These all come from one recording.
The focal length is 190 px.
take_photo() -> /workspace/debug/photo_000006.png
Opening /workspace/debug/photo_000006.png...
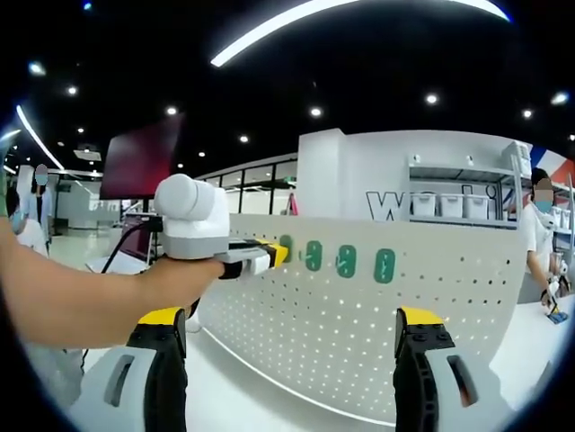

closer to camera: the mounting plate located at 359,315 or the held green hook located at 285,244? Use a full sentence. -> Between the mounting plate located at 359,315 and the held green hook located at 285,244, the one more in the foreground is the mounting plate.
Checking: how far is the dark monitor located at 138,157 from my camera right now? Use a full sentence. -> In this image, the depth of the dark monitor located at 138,157 is roughly 59.6cm.
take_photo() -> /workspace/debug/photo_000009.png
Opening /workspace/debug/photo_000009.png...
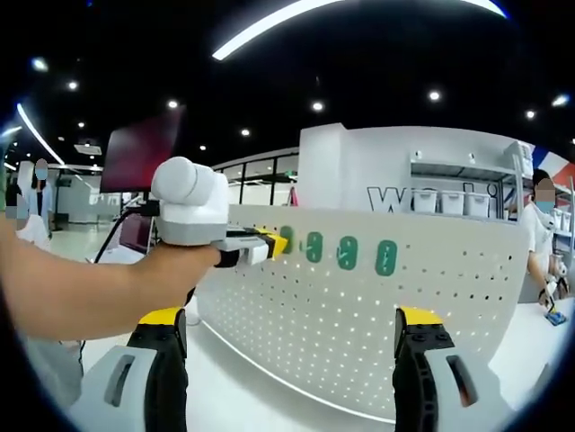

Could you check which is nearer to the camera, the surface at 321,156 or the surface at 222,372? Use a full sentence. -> In the comparison between the surface at 321,156 and the surface at 222,372, the closer to the camera is the surface at 222,372.
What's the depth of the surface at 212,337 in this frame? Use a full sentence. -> The z-distance from the camera to the surface at 212,337 is 43.7cm.
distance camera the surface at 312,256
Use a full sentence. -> The distance from the camera to the surface at 312,256 is 27.4cm.
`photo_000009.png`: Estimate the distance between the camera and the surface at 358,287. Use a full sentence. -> The camera is separated from the surface at 358,287 by 23.1cm.
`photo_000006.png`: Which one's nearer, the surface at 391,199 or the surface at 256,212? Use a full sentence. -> Comparing the surface at 391,199 and the surface at 256,212, the smaller distance from the camera belongs to the surface at 391,199.
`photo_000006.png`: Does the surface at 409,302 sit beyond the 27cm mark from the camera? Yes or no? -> No
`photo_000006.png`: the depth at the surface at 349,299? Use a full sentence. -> The surface at 349,299 is at a depth of 23.9cm.
